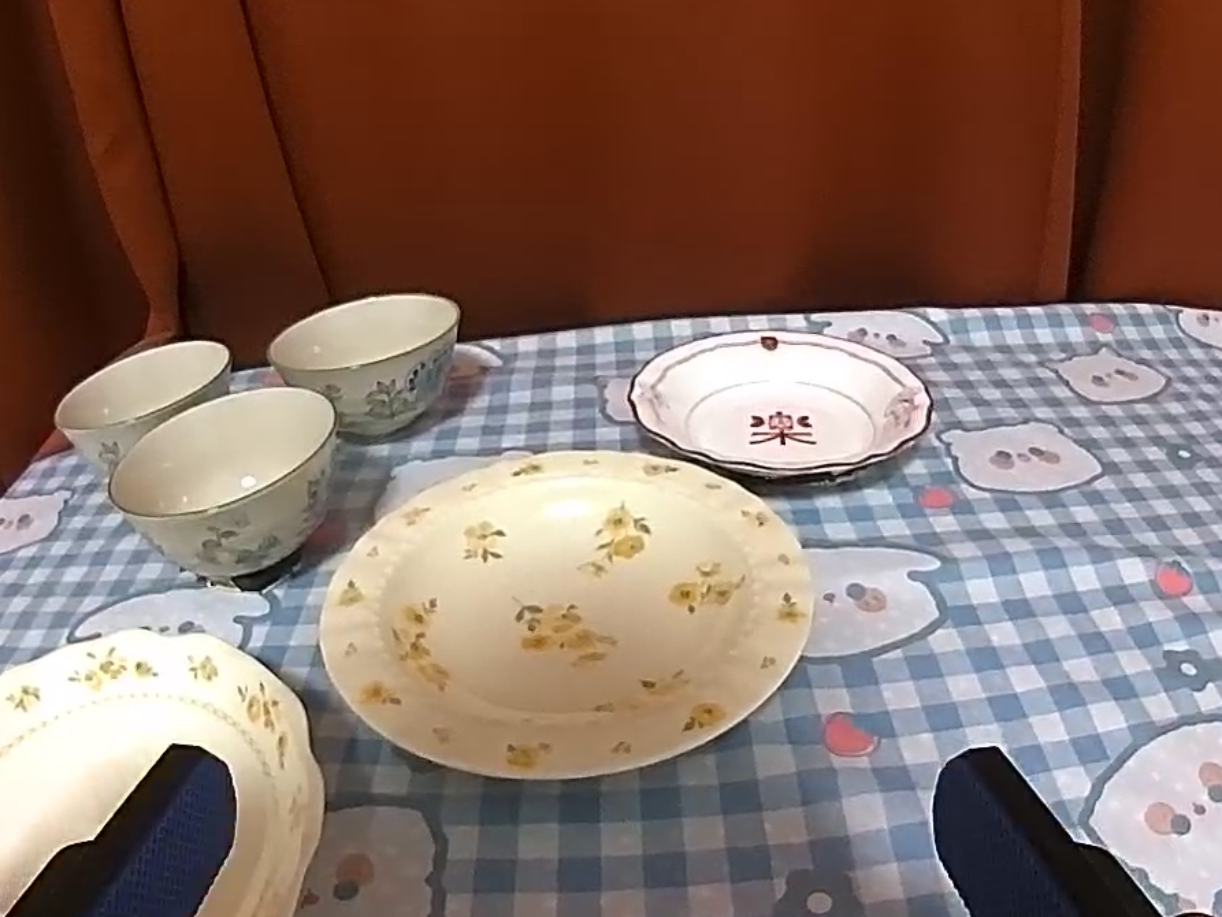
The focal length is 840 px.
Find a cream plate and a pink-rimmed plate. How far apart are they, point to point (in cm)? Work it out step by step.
Cream plate: at (554, 616), depth ≈ 37.2 cm
Pink-rimmed plate: at (760, 400), depth ≈ 51.9 cm
Gap in the image plane ≈ 17.0 cm
Depth gap = 51.9 − 37.2 = 14.7 cm
Straight-line distance = √(gap in the image plane² + depth gap²) = √(17.0² + 14.7²) = 22.5 cm
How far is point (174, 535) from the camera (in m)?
0.36
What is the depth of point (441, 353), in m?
0.49
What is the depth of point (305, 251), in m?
0.59
